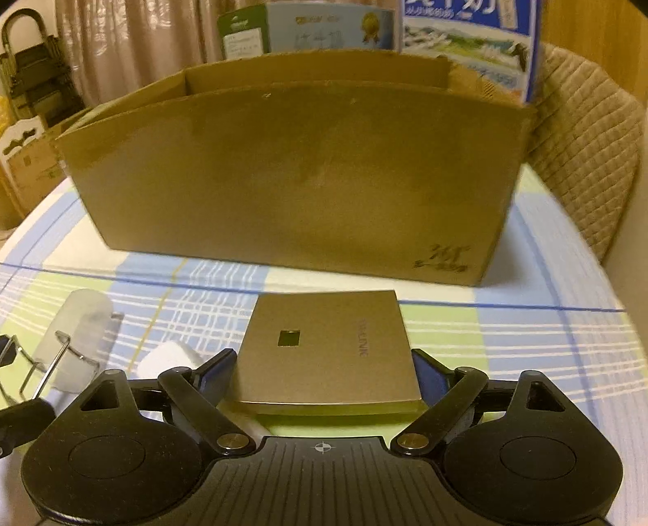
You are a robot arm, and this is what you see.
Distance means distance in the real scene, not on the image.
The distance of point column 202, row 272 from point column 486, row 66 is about 44.4 centimetres.
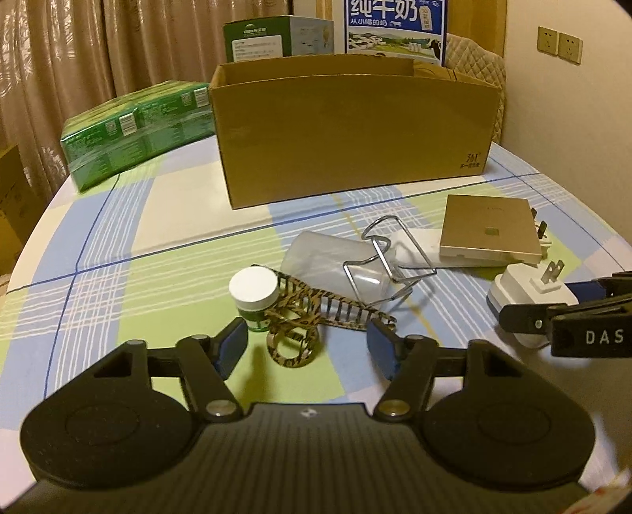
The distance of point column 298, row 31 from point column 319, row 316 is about 44.8 centimetres.
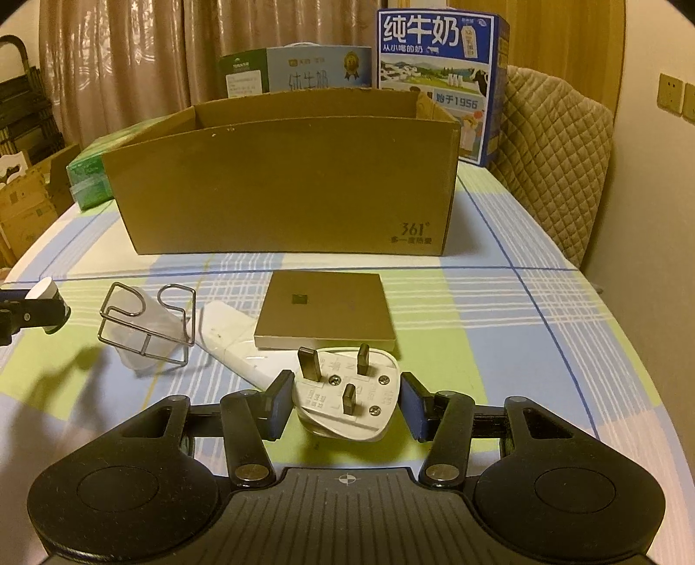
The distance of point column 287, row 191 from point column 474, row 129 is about 38.2 centimetres.
